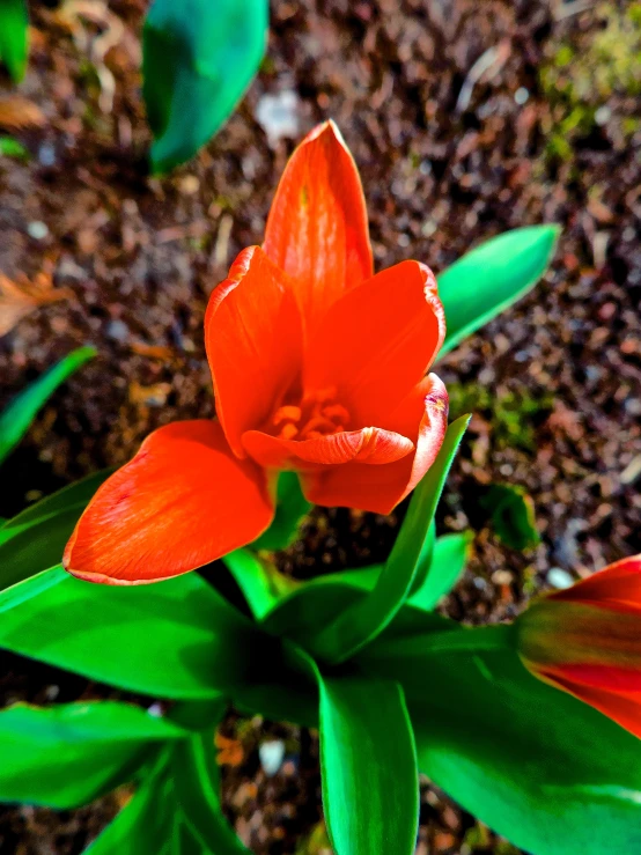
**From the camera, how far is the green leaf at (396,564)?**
Roughly 8.0 in

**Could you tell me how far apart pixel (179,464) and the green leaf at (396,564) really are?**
Roughly 2.1 in

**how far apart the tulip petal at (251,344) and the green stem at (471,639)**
Roughly 3.4 in

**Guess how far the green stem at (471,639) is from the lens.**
Roughly 8.3 in

